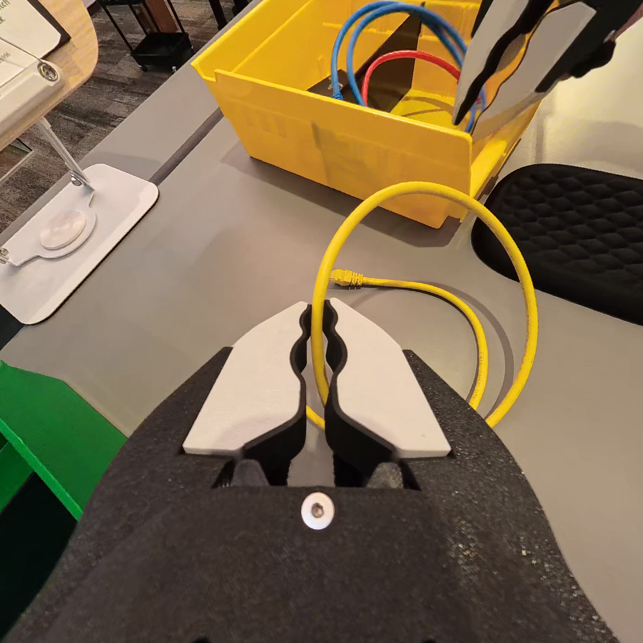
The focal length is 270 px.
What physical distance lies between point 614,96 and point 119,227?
58.9cm

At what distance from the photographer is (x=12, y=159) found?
1.898 metres

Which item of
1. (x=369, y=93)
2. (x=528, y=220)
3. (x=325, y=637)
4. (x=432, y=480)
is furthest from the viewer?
(x=369, y=93)

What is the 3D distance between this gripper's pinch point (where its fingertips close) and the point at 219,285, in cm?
18.1

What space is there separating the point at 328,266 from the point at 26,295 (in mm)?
406

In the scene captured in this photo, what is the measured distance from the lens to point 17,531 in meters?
0.167

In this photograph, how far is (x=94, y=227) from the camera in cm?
34.9

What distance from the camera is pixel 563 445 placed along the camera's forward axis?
18.6 cm

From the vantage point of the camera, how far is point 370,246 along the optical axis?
0.274 meters

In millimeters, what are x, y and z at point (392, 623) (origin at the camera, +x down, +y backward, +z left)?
(42, -38, -10)

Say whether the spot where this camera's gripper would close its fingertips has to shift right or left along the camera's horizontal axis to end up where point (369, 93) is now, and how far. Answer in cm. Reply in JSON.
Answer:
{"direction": "right", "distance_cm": 5.2}

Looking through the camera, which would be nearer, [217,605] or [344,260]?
[217,605]

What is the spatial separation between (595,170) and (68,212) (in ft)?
1.939

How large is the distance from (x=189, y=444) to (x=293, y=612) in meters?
0.039

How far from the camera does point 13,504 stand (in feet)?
0.514

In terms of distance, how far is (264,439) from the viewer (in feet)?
0.214

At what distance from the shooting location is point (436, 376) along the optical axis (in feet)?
0.276

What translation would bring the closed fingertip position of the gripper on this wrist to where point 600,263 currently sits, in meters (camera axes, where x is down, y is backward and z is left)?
(-0.037, -0.065, -0.217)

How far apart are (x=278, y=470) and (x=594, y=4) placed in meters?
0.367

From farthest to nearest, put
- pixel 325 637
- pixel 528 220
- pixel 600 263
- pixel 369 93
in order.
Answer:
pixel 369 93
pixel 528 220
pixel 600 263
pixel 325 637

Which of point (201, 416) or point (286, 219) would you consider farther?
point (286, 219)

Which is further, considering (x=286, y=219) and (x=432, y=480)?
(x=286, y=219)

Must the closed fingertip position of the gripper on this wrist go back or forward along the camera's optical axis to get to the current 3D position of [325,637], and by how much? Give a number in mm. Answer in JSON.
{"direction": "back", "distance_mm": 107}

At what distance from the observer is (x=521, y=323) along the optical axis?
8.71 inches

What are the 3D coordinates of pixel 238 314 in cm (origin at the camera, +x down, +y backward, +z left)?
(-0.7, -26.9, 8.3)

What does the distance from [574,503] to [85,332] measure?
1.468 feet

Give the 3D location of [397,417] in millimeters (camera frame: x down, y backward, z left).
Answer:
(25, -71, -20)
